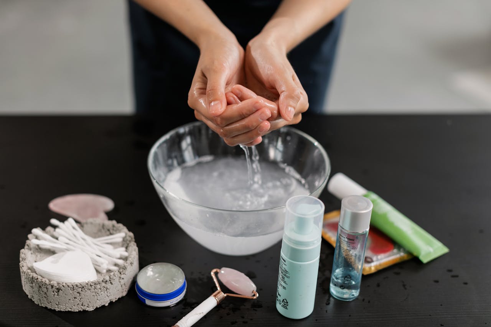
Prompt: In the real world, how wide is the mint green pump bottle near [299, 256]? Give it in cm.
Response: 4.0

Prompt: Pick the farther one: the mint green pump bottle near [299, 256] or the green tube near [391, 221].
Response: green tube

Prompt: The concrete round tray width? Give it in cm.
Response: 12.8

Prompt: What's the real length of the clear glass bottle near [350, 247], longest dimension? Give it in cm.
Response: 11.5

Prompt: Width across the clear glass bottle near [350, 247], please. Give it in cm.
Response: 3.1

